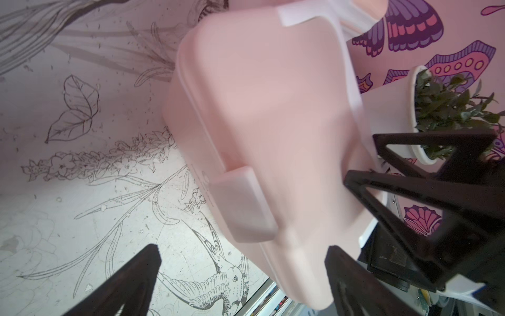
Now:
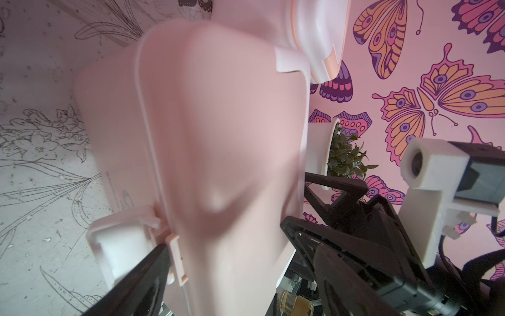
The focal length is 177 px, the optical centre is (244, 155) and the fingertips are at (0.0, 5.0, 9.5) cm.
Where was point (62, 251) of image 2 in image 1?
[151, 240]
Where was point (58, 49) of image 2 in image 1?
[126, 98]
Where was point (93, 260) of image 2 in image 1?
[174, 249]
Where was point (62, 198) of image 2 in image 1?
[145, 200]
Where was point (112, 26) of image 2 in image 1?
[155, 69]
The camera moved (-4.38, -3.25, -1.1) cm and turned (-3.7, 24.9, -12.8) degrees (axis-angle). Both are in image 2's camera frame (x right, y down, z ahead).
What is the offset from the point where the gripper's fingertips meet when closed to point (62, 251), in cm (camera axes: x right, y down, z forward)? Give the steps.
In image 1: (151, 240)
Lens distortion: small
With the camera's turn undone = (151, 240) rotated by (3.7, -24.9, 12.8) degrees = (-9, 220)
Disparity in x = -9 - 62 = -71 px
Pixels from centre = -9 - 244 = -253 px
Depth = (focal length * move right - pixels from centre * move ahead) / disparity = (177 * (-4.38) - (-253) * (-1.1)) / (-71) = (-775.26 - 278.3) / (-71) = -1053.56 / (-71) = 14.8 cm
Right of the camera: about -15.2 cm
Down from the camera: about 7.6 cm
Offset = (right, down, depth) - fingertips = (-15.2, 7.6, 14.8) - (0.0, 5.0, 9.5) = (-15.2, 2.6, 5.3) cm
Would closing now pinch that exact spot? no
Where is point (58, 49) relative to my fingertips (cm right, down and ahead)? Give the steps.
In image 1: (126, 98)
Lens distortion: small
With the camera's turn undone = (126, 98) rotated by (3.7, -24.9, 12.8) degrees = (-21, -5)
Disparity in x = -21 - 58 = -79 px
Pixels from centre = -21 - 244 = -265 px
Depth = (focal length * move right - pixels from centre * move ahead) / disparity = (177 * (-4.38) - (-265) * (-1.1)) / (-79) = (-775.26 - 291.5) / (-79) = -1066.76 / (-79) = 13.5 cm
Right of the camera: about -14.2 cm
Down from the camera: about -7.6 cm
Offset = (right, down, depth) - fingertips = (-14.2, -7.6, 13.5) - (0.0, 5.0, 9.5) = (-14.2, -12.6, 4.0) cm
Would closing now pinch that exact spot? no
